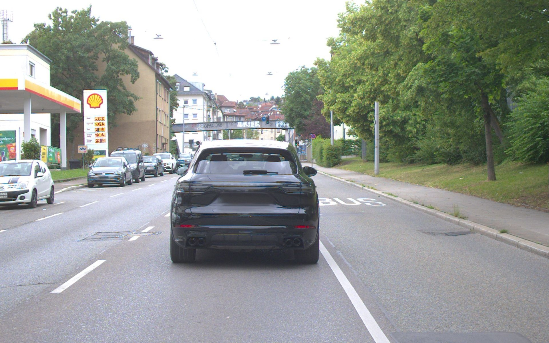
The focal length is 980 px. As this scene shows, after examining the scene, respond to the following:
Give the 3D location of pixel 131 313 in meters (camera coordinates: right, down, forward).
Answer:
(-1.31, 1.34, 9.09)

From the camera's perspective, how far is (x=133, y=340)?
26.1 ft

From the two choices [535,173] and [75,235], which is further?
[535,173]

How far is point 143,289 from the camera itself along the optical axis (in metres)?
10.9

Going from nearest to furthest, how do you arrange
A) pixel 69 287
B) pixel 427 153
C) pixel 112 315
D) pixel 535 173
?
pixel 112 315 < pixel 69 287 < pixel 535 173 < pixel 427 153

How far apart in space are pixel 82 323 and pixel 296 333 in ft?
6.32

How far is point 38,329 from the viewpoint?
27.3ft

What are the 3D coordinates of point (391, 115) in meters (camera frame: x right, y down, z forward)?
(6.54, -2.88, 54.18)

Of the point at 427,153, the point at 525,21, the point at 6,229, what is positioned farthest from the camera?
the point at 427,153

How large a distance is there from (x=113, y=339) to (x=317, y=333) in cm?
172

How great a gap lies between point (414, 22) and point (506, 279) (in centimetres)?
2687

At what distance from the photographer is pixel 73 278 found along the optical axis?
38.3 feet

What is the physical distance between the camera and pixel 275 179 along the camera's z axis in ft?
39.2

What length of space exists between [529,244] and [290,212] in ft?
16.8

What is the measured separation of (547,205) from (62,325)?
16047mm

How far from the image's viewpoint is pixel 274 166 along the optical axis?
1217 cm

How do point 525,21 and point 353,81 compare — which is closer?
point 525,21

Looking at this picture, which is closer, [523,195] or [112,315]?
[112,315]

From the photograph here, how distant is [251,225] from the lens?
39.2ft

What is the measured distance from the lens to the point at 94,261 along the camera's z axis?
13431 mm

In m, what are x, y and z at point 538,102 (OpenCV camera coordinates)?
(9.16, -2.23, 33.79)

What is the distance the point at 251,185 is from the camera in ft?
39.0

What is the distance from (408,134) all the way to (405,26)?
16.2 metres
